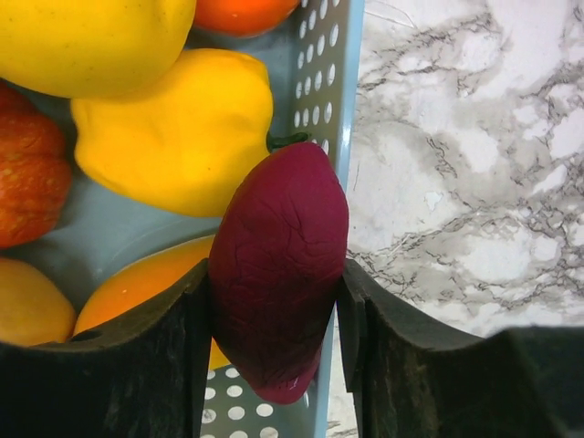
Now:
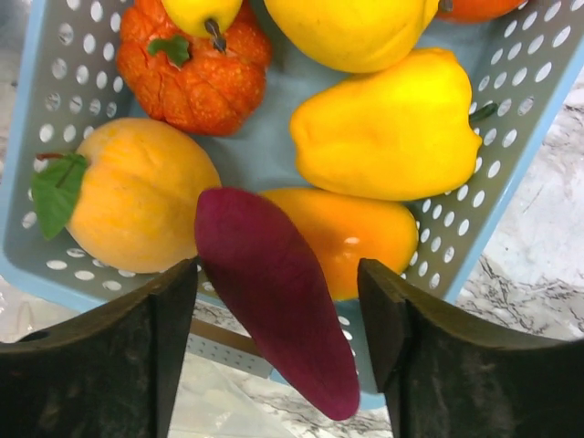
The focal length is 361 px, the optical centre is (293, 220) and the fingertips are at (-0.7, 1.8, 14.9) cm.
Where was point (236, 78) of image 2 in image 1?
[8, 179]
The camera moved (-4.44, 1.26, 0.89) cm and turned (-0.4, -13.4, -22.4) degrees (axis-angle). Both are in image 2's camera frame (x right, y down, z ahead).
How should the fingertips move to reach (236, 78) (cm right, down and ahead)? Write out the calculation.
In image 1: (8, 179)
Lens distortion: small
Corrected for the turn = (8, 179) rotated by (0.4, 13.4, 22.4) degrees = (155, 105)
Shift in x = 155 − 236 = -81 px
Pixels from centre = 155 − 293 = -138 px
Depth = (focal length × move right − pixels from centre × move ahead) ÷ shift = (361 × (-4.44) − (-138) × 0.89) ÷ (-81) = (-1602.84 − (-122.82)) ÷ (-81) = -1480.02 ÷ (-81) = 18.3 cm
Right of the camera = (x − centre x) × depth ÷ focal length = (236 − 293) × 18.3 ÷ 361 = -2.9 cm
Down from the camera = (y − centre y) × depth ÷ focal length = (78 − 220) × 18.3 ÷ 361 = -7.2 cm
Offset = (right, down, depth) − fingertips = (-2.9, -7.2, 18.3) − (-0.7, 1.8, 14.9) = (-2.2, -9.0, 3.4) cm
Between the fingers? no
